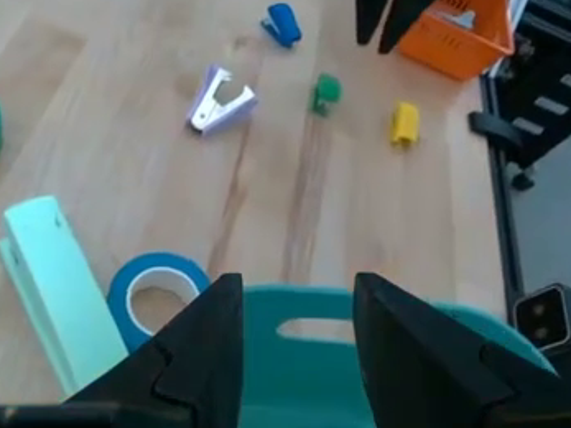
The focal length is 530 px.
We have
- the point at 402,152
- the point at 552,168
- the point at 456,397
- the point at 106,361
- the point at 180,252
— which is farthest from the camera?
the point at 552,168

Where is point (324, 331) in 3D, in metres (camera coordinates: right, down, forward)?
(0.024, 0.073, 0.337)

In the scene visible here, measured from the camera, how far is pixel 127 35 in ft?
1.39

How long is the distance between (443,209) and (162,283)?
0.828ft

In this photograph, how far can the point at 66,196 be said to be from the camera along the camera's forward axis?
33.0 cm

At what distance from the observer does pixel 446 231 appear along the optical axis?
1.450 feet

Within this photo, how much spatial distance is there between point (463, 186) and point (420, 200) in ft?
0.18

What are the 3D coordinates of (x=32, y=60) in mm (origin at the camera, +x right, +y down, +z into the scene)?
(-187, -113, 375)

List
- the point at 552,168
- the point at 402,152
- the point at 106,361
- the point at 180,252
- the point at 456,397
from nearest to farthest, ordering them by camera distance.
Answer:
1. the point at 456,397
2. the point at 106,361
3. the point at 180,252
4. the point at 402,152
5. the point at 552,168

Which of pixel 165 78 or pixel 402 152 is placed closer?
pixel 165 78

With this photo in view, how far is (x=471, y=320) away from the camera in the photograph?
0.24 m

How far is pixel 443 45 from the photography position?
53.7cm

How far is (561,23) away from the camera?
0.69 metres

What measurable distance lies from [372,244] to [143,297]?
17.8 cm

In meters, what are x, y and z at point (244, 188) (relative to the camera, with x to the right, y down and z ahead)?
(-0.031, -0.019, 0.387)

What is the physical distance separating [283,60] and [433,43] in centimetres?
16.2

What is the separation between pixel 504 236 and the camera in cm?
46.5

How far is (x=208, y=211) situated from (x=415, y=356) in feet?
0.98

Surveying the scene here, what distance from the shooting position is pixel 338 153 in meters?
0.44

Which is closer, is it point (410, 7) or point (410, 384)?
point (410, 384)

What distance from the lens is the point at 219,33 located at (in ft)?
1.54

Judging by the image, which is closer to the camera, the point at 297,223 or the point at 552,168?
the point at 297,223

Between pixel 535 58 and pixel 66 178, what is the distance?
60.4cm
